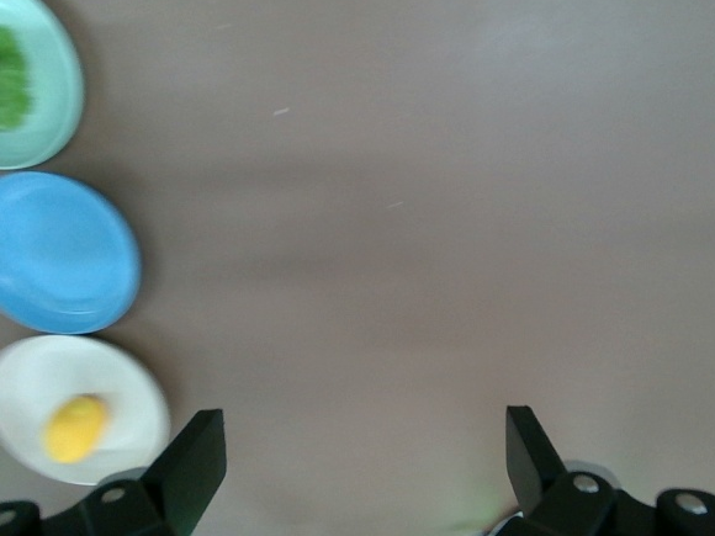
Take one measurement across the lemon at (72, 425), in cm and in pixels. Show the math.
True span ≈ 6.4 cm
Edge pixels: (57, 411), (95, 446)
Span in pixels = √((95 − 57)² + (446 − 411)²) = 52 px
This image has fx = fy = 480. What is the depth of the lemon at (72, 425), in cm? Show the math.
Distance = focal length × true span ÷ span in pixels = 480 × 6.4 ÷ 52 = 59.1 cm
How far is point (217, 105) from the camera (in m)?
0.511
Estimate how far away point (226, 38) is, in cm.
49.0
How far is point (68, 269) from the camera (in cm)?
57.1
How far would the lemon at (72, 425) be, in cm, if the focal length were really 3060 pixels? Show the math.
Distance = focal length × true span ÷ span in pixels = 3060 × 6.4 ÷ 52 = 376.6 cm
